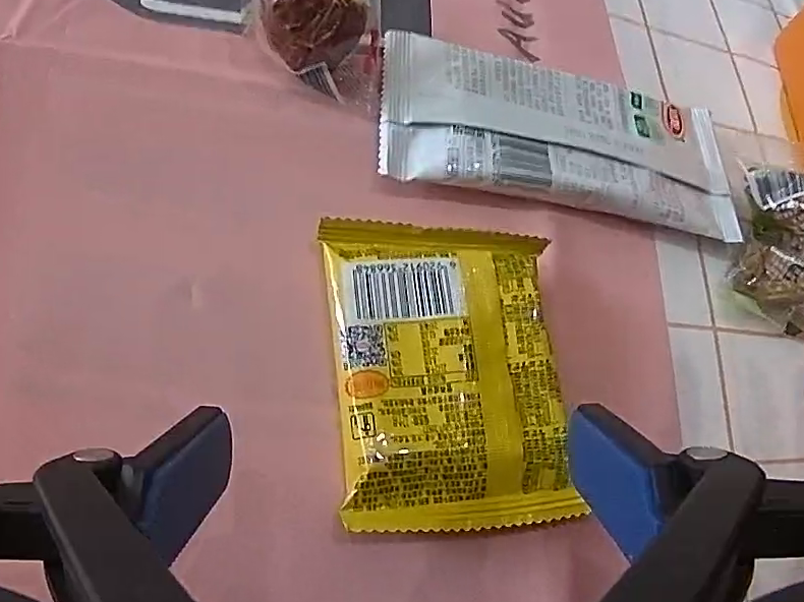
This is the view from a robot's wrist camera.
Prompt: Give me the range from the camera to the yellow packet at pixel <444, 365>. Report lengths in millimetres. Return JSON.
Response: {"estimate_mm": 201}

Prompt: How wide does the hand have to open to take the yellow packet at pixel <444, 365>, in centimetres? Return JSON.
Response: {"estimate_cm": 6.1}

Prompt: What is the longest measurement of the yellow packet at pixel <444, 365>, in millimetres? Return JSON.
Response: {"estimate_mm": 86}

